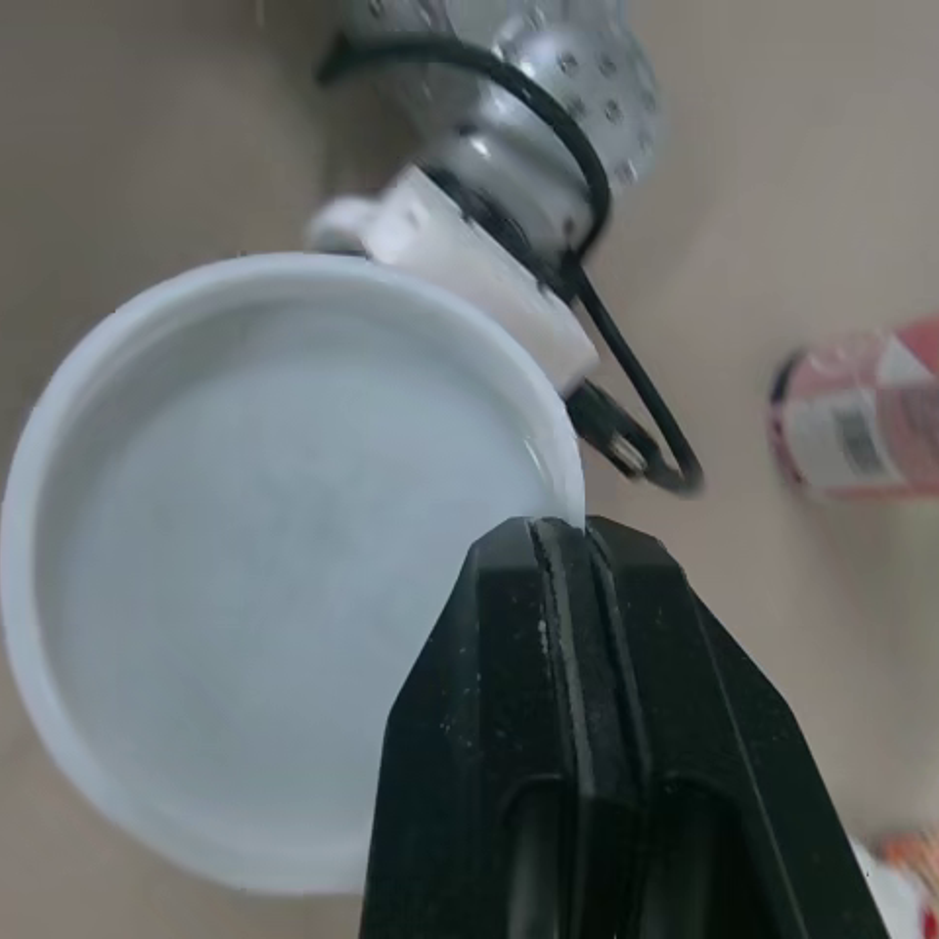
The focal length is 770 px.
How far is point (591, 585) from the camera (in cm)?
7.2
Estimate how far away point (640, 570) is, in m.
0.07
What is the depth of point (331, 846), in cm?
9.3
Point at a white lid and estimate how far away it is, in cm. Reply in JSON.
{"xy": [263, 468], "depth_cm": 10.4}
